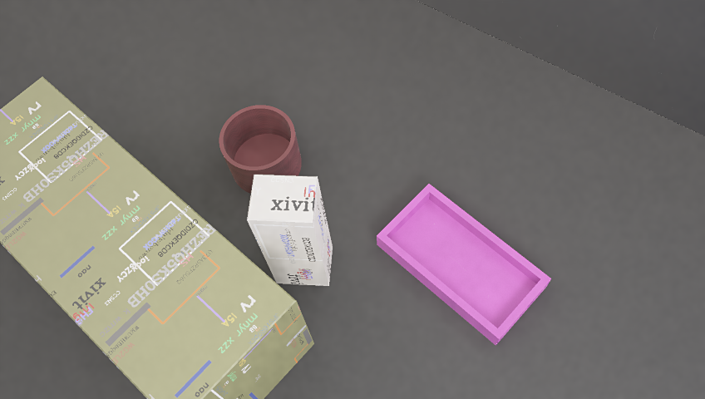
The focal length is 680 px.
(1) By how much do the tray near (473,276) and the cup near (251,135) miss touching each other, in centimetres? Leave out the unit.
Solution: 7.9
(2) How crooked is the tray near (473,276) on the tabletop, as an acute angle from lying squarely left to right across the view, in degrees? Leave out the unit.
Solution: 44
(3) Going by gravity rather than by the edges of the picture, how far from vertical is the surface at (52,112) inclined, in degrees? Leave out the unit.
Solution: 90
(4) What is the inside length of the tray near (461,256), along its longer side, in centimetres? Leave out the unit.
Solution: 9.5
